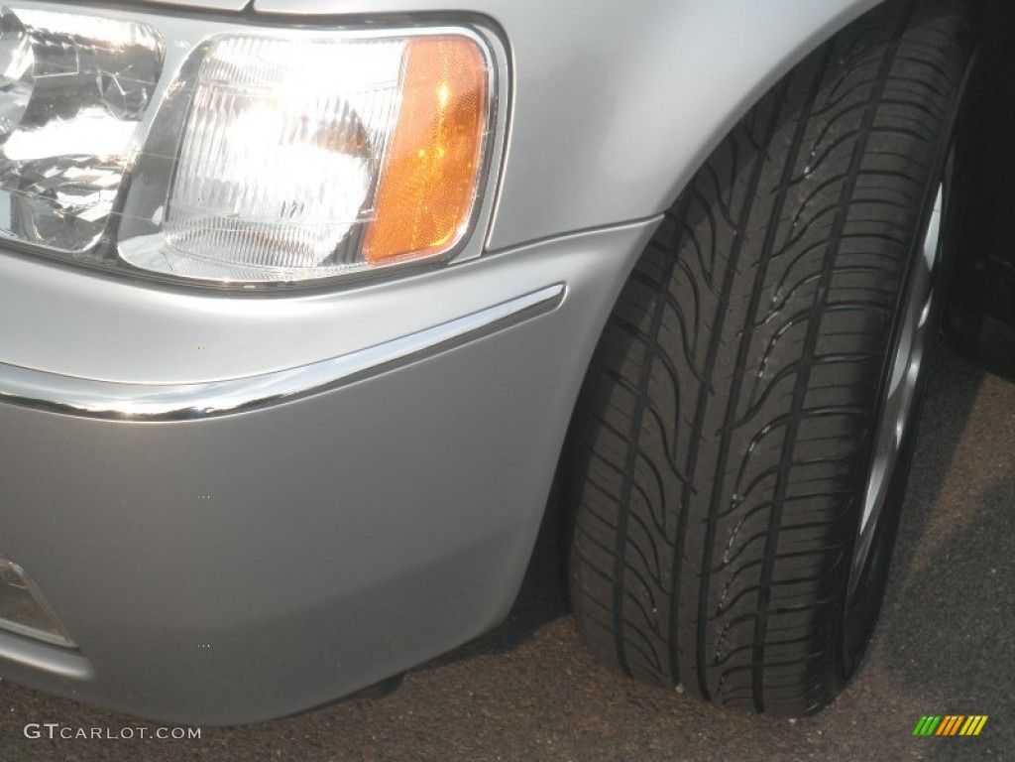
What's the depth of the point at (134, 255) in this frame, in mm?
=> 1326 mm
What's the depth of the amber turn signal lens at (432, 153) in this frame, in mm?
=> 1317 mm
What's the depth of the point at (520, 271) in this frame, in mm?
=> 1343 mm
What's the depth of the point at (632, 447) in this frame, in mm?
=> 1496 mm
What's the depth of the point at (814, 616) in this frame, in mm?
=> 1564 mm
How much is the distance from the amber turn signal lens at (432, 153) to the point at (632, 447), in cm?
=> 30.9 cm
